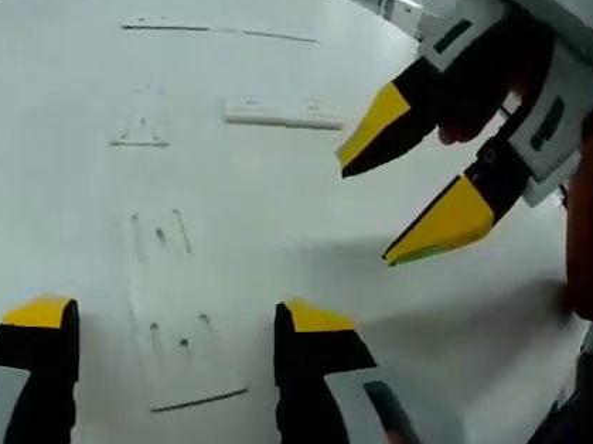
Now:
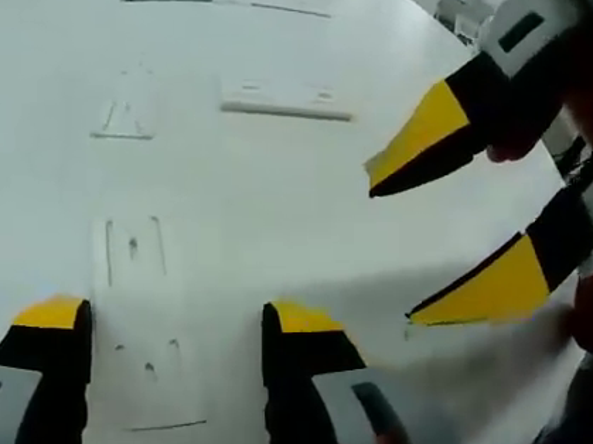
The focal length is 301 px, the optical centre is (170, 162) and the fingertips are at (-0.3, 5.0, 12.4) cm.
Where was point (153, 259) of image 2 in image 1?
[178, 245]
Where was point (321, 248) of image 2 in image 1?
[325, 235]
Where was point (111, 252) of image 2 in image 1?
[138, 241]
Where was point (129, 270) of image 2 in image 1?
[157, 256]
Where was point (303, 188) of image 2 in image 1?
[304, 185]
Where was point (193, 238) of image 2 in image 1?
[212, 227]
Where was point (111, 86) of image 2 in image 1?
[123, 103]
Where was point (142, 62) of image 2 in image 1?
[150, 83]
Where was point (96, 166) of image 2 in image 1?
[116, 170]
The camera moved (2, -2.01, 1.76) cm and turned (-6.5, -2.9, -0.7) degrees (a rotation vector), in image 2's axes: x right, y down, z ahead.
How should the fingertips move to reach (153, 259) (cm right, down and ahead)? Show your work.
Match in image 1: (178, 245)
Lens distortion: small
With the camera's turn undone = (178, 245) rotated by (6.5, 2.9, 0.7) degrees = (192, 210)
Shift in y = 210 - 259 = -49 px
Pixels from centre = 210 - 162 = 48 px
Depth = (focal length * move down - pixels from centre * move ahead) / shift = (301 * (-2.01) - 48 * 1.76) / (-49) = (-605.01 - 84.48) / (-49) = -689.49 / (-49) = 14.1 cm
Right of the camera ~ -0.8 cm
Down from the camera ~ 4.7 cm
From the fingertips = (right, down, depth) - fingertips = (-0.8, 4.7, 14.1) - (-0.3, 5.0, 12.4) = (-0.5, -0.3, 1.7) cm
Between the fingers? no
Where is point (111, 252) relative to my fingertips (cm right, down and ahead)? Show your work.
Match in image 1: (138, 241)
Lens distortion: small
With the camera's turn undone = (138, 241) rotated by (6.5, 2.9, 0.7) degrees = (153, 205)
Shift in y = 205 - 252 = -47 px
Pixels from centre = 205 - 162 = 43 px
Depth = (focal length * move down - pixels from centre * move ahead) / shift = (301 * (-2.01) - 43 * 1.76) / (-47) = (-605.01 - 75.68) / (-47) = -680.69 / (-47) = 14.5 cm
Right of the camera ~ -3.0 cm
Down from the camera ~ 4.5 cm
From the fingertips = (right, down, depth) - fingertips = (-3.0, 4.5, 14.5) - (-0.3, 5.0, 12.4) = (-2.7, -0.5, 2.1) cm
Between the fingers? no
